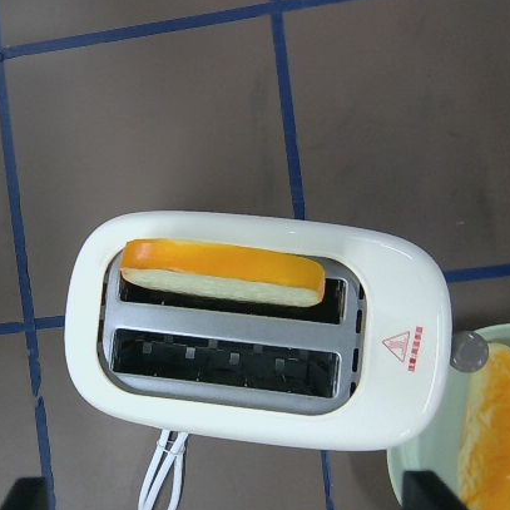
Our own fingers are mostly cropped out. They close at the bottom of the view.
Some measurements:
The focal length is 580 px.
Exercise: find the lateral displacement from the fingertips to the round grey knob located at [469, 347]. Report lengths in mm. Answer in JSON. Positive means left.
Answer: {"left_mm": -159}
Would the round grey knob located at [469, 347] remain out ahead of the end effector after it moves 300 mm forward? Answer in JSON.
Answer: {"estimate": false}
